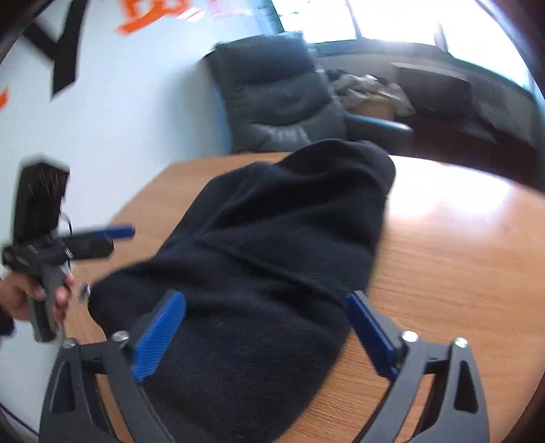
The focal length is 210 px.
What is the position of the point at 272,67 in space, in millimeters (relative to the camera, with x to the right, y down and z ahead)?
(26, -731, 738)

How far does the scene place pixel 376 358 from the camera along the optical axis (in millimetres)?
69

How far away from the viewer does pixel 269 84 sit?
794 millimetres

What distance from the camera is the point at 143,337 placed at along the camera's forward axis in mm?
68

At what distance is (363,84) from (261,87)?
60.6 cm

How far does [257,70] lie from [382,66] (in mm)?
982

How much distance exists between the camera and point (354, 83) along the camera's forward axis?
0.906 metres

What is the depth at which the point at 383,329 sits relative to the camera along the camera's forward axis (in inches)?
2.89

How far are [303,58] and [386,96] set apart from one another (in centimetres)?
51.0

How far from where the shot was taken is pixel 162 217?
1.611ft

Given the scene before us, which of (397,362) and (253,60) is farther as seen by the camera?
(253,60)

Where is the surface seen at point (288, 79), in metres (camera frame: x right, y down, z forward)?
(0.102, -0.705, 0.797)

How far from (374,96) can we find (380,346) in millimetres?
1266

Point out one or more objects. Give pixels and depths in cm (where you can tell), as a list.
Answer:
- table [459, 258]
- dark leather armchair [279, 91]: 81.4 cm

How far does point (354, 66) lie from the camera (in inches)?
41.97

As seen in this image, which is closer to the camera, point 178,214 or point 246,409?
point 246,409

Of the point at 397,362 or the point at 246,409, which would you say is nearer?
the point at 397,362

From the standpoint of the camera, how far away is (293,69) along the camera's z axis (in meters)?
0.766
